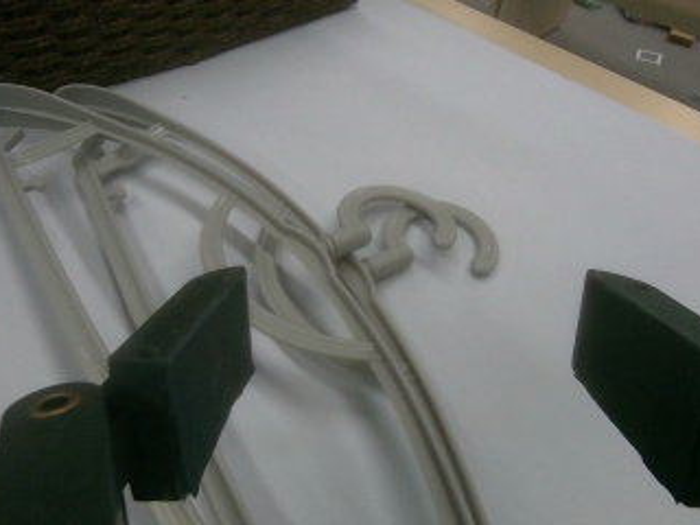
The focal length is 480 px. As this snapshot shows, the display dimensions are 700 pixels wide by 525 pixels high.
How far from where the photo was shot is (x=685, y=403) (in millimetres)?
70

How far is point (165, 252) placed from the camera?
0.823ft

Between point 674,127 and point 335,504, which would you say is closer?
point 335,504

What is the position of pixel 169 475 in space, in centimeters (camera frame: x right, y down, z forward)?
(-2.6, 3.1, 6.9)

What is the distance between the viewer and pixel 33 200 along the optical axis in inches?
10.62

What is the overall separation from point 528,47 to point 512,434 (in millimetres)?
396

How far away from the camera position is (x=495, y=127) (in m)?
0.343

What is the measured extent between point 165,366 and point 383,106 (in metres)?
0.319

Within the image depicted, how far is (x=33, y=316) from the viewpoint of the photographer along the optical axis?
0.729 feet

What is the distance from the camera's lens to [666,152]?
33.6 cm

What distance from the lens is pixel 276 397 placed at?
0.203 meters

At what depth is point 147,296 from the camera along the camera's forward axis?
0.230 m

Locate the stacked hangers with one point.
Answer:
(322,252)

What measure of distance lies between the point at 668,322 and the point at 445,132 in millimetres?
281

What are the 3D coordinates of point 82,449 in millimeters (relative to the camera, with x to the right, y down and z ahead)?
(-31, 21, 55)

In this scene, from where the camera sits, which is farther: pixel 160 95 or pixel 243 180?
pixel 160 95

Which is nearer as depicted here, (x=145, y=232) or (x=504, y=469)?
(x=504, y=469)

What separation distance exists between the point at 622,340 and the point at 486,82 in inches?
13.65
